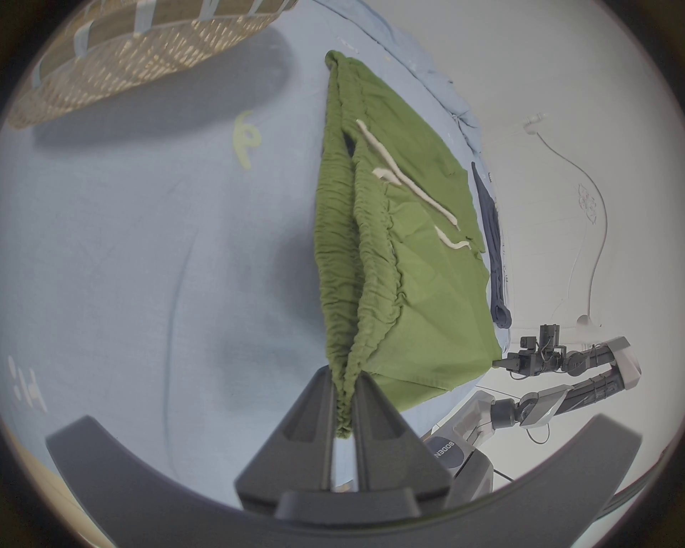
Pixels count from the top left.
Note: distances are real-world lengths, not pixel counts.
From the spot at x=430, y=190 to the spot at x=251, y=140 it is 211mm.
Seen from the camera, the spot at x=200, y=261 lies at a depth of 85mm.
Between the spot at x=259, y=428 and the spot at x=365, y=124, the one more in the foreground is the spot at x=259, y=428.
